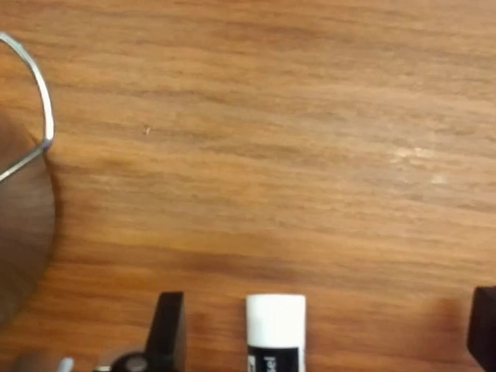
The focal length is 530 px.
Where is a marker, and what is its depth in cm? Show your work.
Position in the image: (276, 362)
Edge pixels: (246, 363), (305, 363)
Size in the image = 305 - 246 = 59 px
Physical size ≈ 1.9 cm
Distance = focal length × physical size / size in the image = 530 × 1.9 / 59 = 17.1 cm
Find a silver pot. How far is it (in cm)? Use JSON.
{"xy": [1, 229], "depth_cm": 14.5}
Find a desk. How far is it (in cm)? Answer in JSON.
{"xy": [353, 131], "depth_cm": 18.3}
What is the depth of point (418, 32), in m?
0.182
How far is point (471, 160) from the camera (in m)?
0.180
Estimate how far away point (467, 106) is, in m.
0.180
